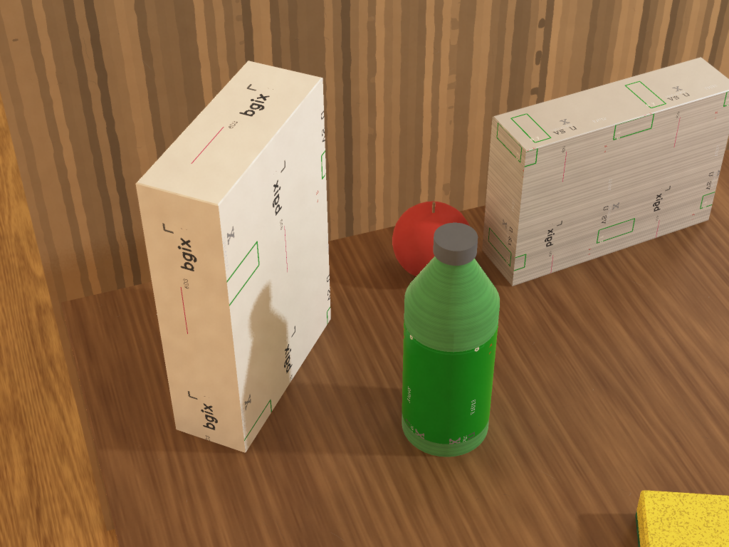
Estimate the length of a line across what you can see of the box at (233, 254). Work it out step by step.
Actual span ≈ 27.7 cm
Edges: (227, 82), (240, 450)
Span in pixels = √((240 − 227)² + (450 − 82)²) = 368 px
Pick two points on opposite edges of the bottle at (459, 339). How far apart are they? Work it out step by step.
Actual span ≈ 6.6 cm
Edges: (404, 338), (495, 341)
Span in pixels = √((495 − 404)² + (341 − 338)²) = 91 px
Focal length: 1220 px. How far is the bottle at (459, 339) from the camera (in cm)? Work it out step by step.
Distance = focal length × actual span / span in pixels = 1220 × 6.6 / 91 = 88.5 cm
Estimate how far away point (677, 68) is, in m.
1.064
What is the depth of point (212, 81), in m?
1.315
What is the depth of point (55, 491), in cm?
178.6
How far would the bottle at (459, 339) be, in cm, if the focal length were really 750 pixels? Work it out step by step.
Distance = focal length × actual span / span in pixels = 750 × 6.6 / 91 = 54.4 cm
